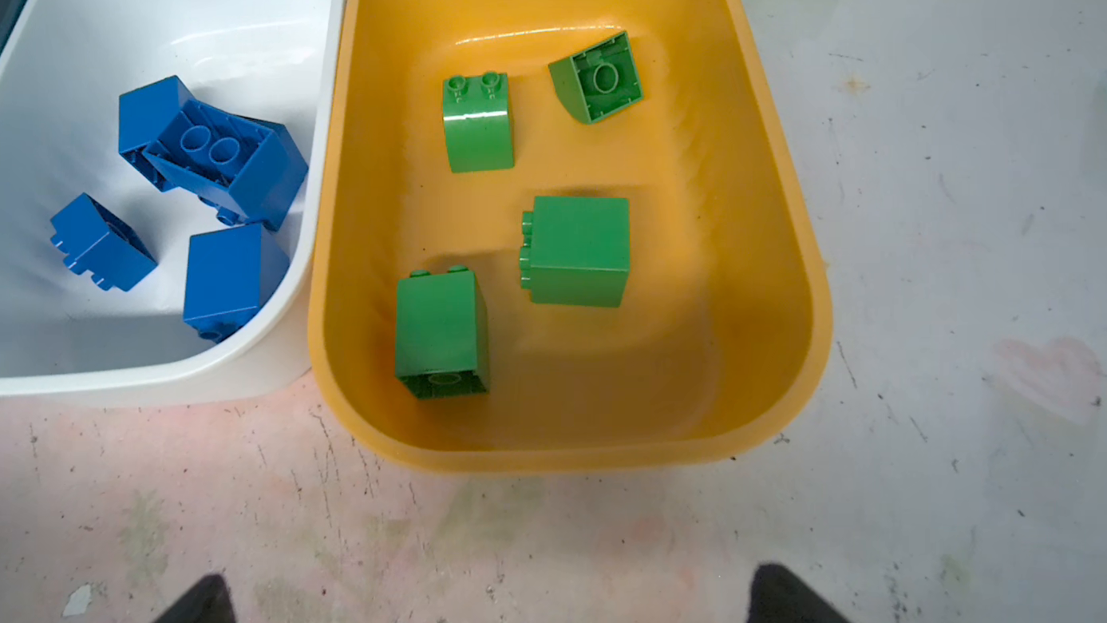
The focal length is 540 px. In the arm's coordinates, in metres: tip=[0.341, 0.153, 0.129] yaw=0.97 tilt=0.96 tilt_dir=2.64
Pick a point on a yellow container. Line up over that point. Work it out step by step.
Yellow container: at (784, 184)
Going straight down, the gripper lands at: (526, 593)
Offset right in the image ≈ 0.096 m
Offset up in the image ≈ 0.112 m
Image right, in the arm's axes = (cos(yaw), sin(yaw)) = (cos(0.97), sin(0.97)) = (0.565, 0.825)
Image up, in the arm's axes = (-sin(yaw), cos(yaw)) = (-0.825, 0.565)
Move = offset right × image right + offset up × image up = 0.096 × (0.565, 0.825) + 0.112 × (-0.825, 0.565) = (-0.038, 0.142) m
New position = tip + move = (0.341, 0.153) + (-0.038, 0.142) = (0.303, 0.295) m
Distance to move = √((-0.038)² + 0.142²) = 0.147 m
Lined up before the move (within 0.02 m)? 0.147 ≥ 0.02, so no
